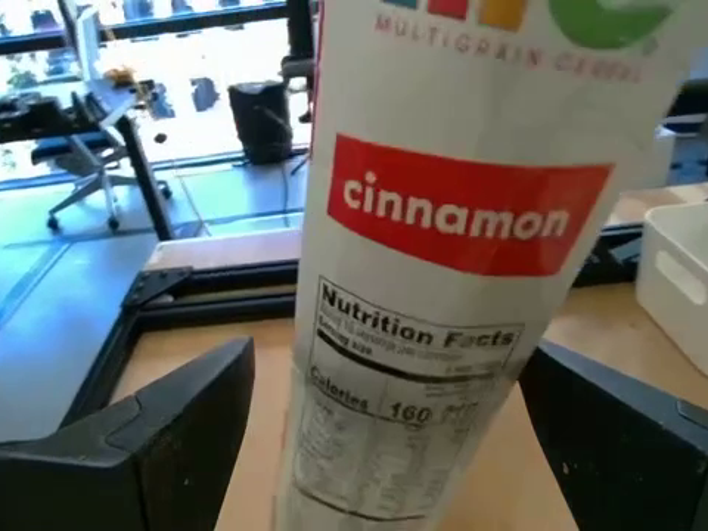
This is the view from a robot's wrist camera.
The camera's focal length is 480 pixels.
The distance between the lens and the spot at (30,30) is 287 cm.
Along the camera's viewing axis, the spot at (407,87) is 6 cm out.
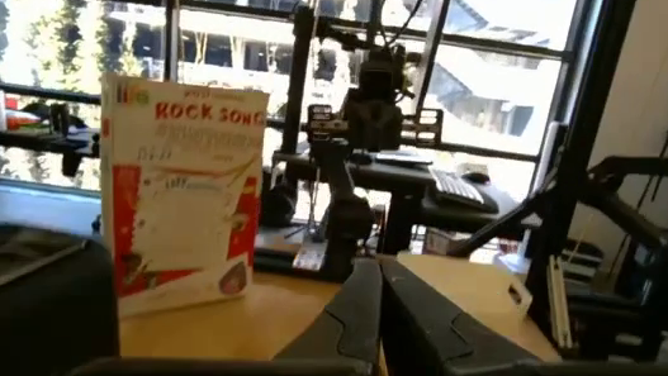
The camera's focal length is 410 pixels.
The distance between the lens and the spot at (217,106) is 56 cm.
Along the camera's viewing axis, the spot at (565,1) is 344 cm out.
